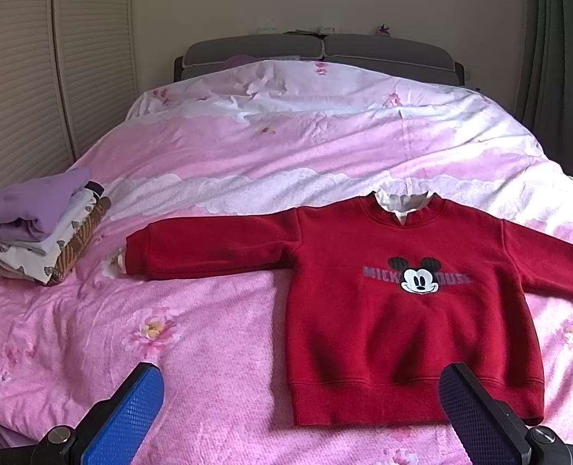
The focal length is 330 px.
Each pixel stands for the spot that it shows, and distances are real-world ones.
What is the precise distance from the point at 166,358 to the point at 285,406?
0.500 feet

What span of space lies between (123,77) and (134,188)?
6.208 feet

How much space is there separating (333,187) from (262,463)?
49.3 centimetres

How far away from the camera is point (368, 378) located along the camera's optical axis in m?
0.33

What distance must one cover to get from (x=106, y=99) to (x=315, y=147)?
1.83m

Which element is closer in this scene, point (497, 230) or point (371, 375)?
point (371, 375)

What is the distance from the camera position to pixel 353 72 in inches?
38.61

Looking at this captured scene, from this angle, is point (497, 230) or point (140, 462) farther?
point (497, 230)

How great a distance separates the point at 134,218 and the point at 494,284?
2.159 feet

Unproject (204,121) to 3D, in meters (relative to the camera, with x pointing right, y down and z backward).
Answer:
(-0.227, -0.311, -0.875)

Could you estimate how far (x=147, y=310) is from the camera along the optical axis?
414 mm

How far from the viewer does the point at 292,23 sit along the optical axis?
202.4 cm

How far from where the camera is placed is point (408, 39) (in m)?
2.01

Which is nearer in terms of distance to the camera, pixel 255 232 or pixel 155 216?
pixel 255 232

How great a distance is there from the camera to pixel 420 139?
2.507 ft

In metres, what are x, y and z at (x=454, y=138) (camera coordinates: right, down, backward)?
(0.435, -0.258, -0.775)

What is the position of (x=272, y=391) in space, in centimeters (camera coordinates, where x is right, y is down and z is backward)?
(-1.6, 17.1, -33.1)

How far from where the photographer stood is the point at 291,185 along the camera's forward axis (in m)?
0.65

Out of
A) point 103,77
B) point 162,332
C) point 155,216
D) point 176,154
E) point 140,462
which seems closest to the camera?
point 140,462

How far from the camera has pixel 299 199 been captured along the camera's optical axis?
626mm

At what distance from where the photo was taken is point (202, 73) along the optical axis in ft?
6.23

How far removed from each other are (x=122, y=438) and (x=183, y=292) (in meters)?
0.38

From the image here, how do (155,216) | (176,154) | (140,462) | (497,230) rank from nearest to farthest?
(140,462)
(497,230)
(155,216)
(176,154)
